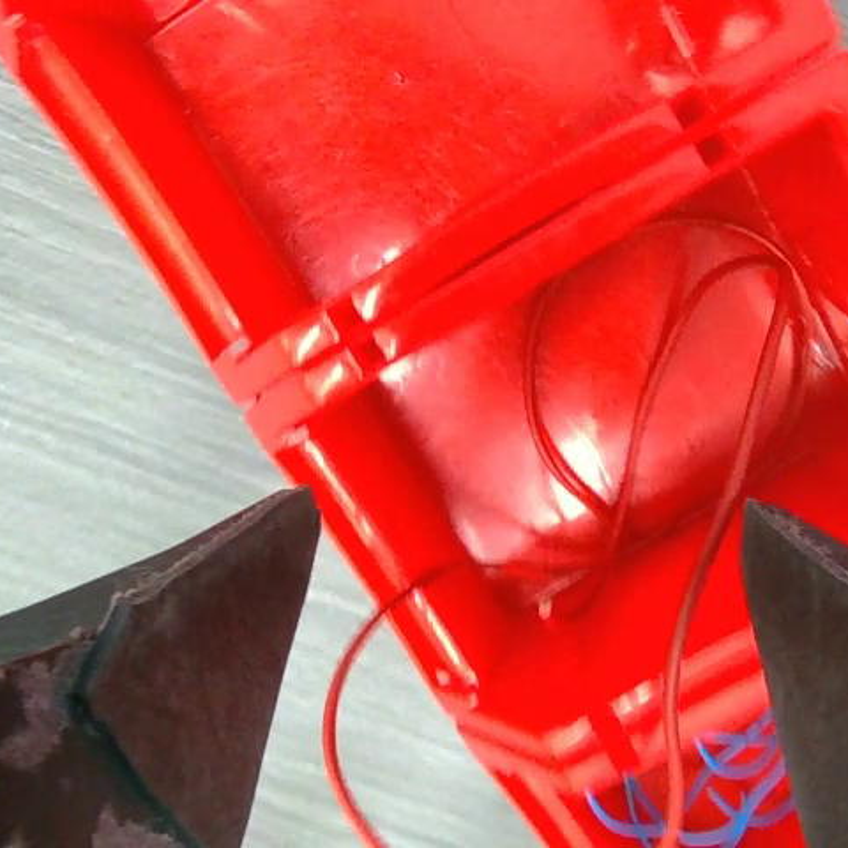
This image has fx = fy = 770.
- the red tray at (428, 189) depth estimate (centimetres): 24
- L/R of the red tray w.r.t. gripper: left
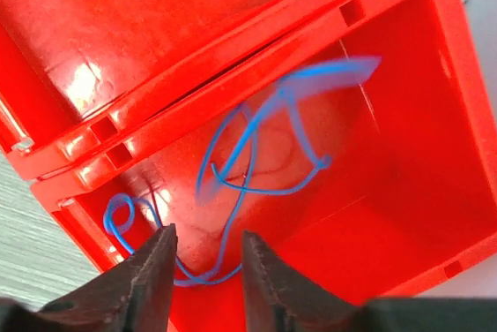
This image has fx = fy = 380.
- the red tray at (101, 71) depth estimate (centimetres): 19
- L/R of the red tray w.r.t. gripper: left
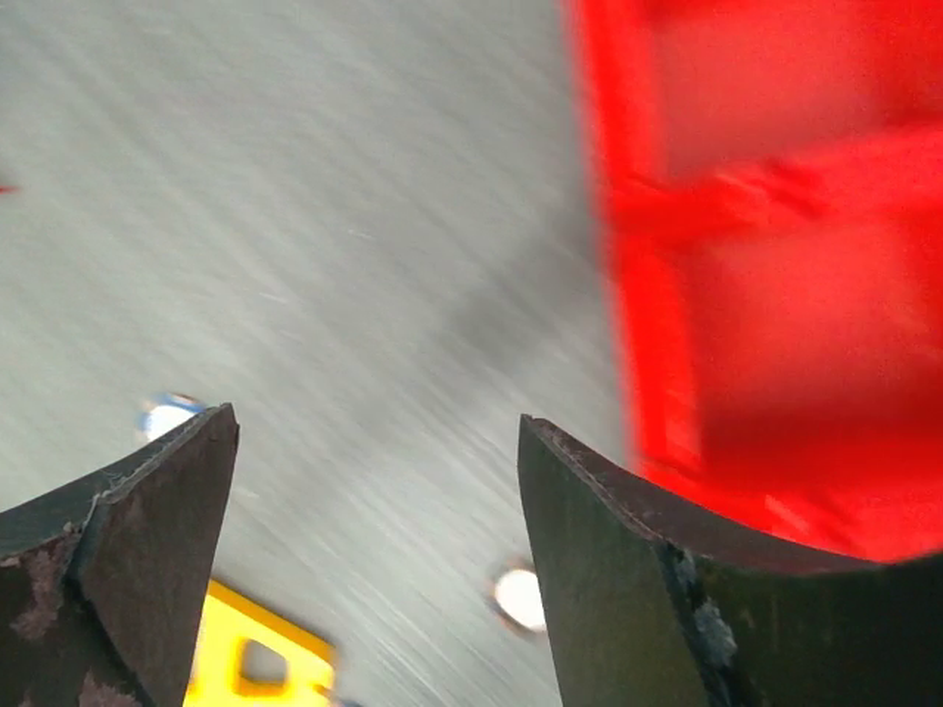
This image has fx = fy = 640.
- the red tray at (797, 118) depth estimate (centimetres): 28
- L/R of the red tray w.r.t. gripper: right
